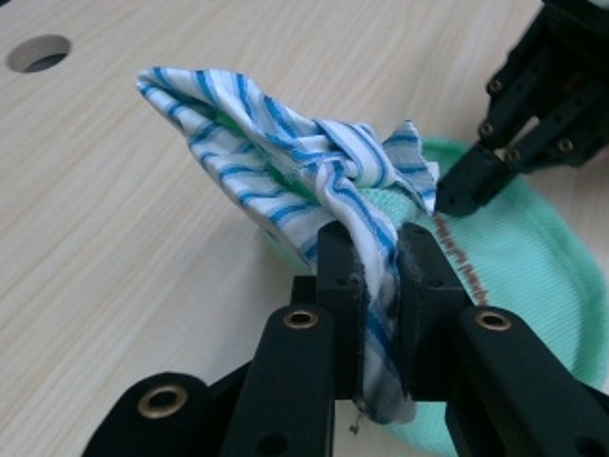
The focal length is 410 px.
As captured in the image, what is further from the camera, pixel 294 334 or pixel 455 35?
pixel 455 35

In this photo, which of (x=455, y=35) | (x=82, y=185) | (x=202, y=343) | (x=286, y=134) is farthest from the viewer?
(x=455, y=35)

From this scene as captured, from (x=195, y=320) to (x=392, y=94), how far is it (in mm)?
203

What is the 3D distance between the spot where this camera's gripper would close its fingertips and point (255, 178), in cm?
4.2

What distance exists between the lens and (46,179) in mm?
275

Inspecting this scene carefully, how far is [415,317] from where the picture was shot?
3.06 inches

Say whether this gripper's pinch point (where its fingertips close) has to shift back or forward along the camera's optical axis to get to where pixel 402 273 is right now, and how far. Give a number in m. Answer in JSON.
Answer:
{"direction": "back", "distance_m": 0.024}

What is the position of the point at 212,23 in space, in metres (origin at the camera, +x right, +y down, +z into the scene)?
(-0.077, -0.173, 0.354)

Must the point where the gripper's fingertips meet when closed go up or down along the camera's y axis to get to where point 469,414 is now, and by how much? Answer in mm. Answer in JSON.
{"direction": "down", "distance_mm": 23}

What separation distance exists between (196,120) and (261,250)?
0.116 meters

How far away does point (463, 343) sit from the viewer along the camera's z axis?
0.221 ft

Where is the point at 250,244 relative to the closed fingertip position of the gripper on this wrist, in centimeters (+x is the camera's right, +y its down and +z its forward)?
(-4.8, 0.2, 12.5)

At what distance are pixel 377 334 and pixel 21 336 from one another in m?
0.209

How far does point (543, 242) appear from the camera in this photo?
218 mm

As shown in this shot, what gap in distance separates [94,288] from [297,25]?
25.5 cm

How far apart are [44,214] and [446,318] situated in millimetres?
262

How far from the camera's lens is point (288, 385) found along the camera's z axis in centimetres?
5.7

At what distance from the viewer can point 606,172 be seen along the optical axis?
0.799ft

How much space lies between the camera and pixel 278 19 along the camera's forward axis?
0.350 metres

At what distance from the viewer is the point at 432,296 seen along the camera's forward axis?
0.075 metres

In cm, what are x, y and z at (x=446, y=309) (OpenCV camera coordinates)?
(2.7, 1.5, 7.5)

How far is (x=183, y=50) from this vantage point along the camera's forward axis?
0.337 metres

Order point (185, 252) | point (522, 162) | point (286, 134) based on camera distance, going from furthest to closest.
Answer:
point (185, 252), point (522, 162), point (286, 134)

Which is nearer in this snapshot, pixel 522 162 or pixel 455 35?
pixel 522 162

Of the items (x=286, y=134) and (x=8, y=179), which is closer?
(x=286, y=134)

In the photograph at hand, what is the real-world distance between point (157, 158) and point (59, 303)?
0.104 m

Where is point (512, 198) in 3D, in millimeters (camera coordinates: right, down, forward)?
(122, -17, 232)
